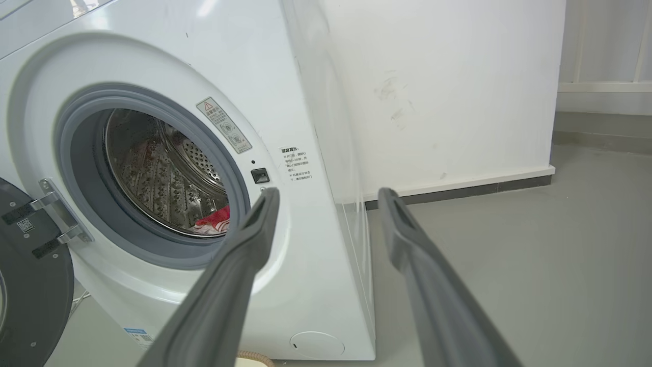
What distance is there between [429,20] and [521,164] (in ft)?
1.962

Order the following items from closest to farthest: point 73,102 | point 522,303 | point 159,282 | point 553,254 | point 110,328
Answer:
1. point 73,102
2. point 159,282
3. point 522,303
4. point 553,254
5. point 110,328

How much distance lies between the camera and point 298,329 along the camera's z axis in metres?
0.501

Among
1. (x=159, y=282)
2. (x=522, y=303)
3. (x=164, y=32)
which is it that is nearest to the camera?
(x=164, y=32)

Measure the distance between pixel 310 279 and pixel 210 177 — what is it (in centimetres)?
58.9

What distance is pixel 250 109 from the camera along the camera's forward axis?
0.299m

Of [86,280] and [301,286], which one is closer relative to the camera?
[301,286]

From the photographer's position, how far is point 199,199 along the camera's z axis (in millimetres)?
802

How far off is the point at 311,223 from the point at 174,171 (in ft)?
2.038

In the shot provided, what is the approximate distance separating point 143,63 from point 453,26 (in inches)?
31.90

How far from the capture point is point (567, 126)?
3.741ft

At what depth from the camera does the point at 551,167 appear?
884 millimetres

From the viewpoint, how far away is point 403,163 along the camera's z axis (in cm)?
95.7

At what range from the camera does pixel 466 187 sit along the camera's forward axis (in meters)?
0.954

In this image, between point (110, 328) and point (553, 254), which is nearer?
point (553, 254)

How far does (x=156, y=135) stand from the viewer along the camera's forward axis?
746 mm

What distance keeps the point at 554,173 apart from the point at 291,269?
3.641 feet

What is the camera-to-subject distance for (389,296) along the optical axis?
2.240 feet

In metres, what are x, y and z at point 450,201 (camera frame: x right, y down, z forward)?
(0.492, 0.087, 0.990)

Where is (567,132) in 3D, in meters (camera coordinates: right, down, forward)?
(1.093, -0.211, 1.100)

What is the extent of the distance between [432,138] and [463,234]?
0.343 m

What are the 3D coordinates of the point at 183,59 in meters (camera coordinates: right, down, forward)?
(-0.161, -0.136, 0.283)

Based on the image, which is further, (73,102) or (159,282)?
(159,282)
